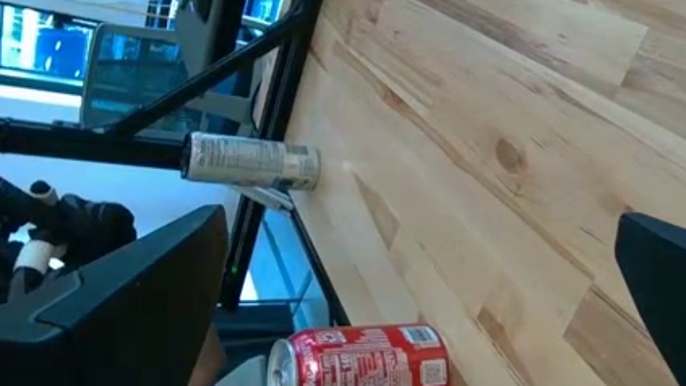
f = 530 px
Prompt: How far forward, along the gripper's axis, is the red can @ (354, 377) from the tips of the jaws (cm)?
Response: 17.4 cm.

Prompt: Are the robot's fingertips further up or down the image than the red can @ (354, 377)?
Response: Up.

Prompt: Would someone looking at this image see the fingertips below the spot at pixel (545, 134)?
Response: Yes.

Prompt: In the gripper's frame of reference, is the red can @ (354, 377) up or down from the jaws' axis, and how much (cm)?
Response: Down: 21.1 cm.

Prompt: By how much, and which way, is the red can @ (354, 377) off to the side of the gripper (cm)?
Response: Left: 3.0 cm.

